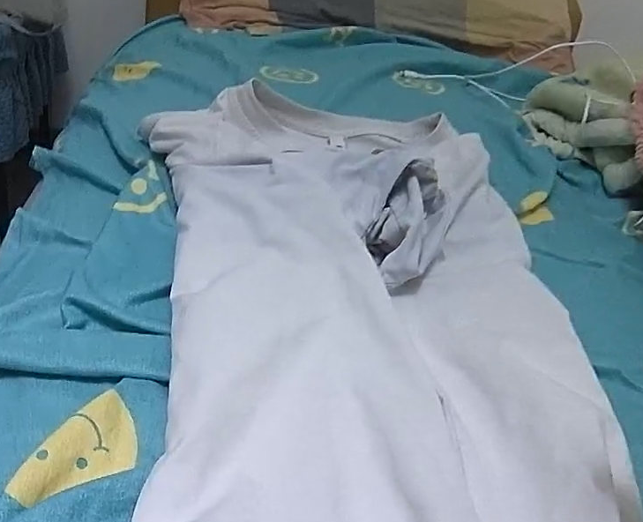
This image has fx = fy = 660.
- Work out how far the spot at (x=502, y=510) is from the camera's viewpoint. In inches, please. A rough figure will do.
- 11in
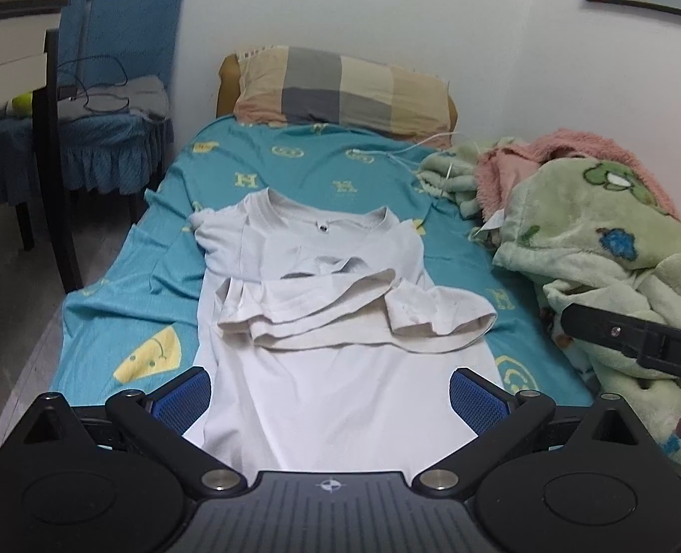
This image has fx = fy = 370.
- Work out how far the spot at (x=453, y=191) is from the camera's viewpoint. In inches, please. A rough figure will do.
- 33in
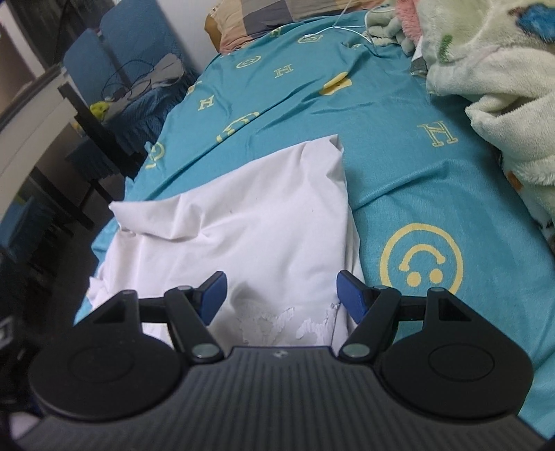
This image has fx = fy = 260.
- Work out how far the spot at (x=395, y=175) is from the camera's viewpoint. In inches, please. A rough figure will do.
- 9in
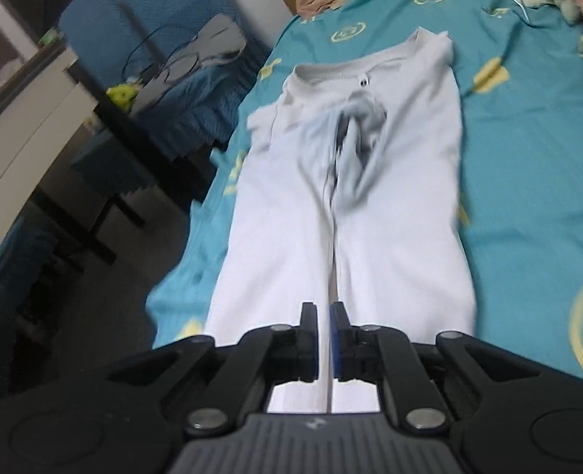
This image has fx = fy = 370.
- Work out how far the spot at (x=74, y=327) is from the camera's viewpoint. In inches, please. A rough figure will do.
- 56in
